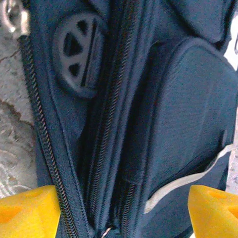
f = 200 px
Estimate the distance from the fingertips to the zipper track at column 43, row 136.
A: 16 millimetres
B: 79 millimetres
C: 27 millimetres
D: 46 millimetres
D
